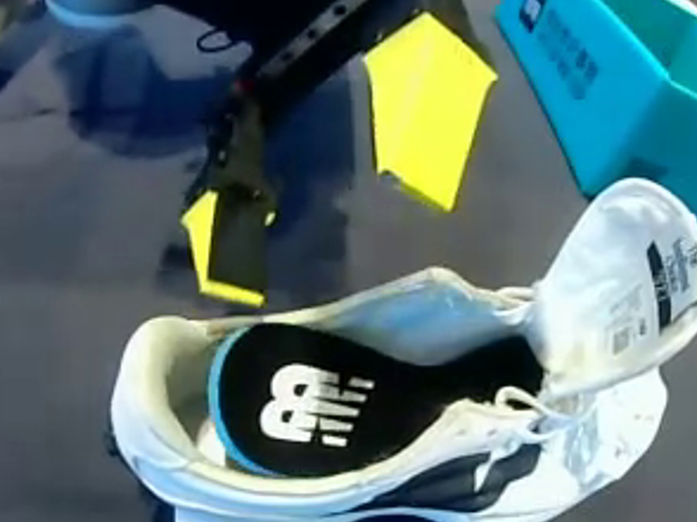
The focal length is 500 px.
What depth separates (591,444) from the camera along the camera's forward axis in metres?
0.213

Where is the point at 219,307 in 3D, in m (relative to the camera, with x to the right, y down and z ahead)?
(-0.076, 0.026, 0.289)

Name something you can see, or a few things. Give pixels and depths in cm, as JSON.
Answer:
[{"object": "black foam insole", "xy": [335, 397], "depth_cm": 18.1}]

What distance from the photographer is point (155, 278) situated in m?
0.295

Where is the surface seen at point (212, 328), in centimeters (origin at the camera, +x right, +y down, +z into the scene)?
(-4.9, 2.3, 17.5)

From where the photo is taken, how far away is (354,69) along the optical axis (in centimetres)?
47.0

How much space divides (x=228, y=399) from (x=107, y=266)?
0.592 ft

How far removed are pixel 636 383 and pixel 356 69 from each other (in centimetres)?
37.4

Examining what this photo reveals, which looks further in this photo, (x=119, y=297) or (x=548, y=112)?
(x=548, y=112)

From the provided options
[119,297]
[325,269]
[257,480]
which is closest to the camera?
[257,480]

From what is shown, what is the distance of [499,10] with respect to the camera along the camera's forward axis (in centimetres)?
60.5

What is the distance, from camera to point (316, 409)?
17.6cm

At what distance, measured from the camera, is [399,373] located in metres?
0.196

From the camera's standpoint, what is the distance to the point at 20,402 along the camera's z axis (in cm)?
23.4

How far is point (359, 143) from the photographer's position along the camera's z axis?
39.8 cm

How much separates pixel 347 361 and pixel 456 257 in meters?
0.173

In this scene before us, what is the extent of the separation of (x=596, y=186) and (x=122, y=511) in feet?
1.412

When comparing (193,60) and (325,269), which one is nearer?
(325,269)
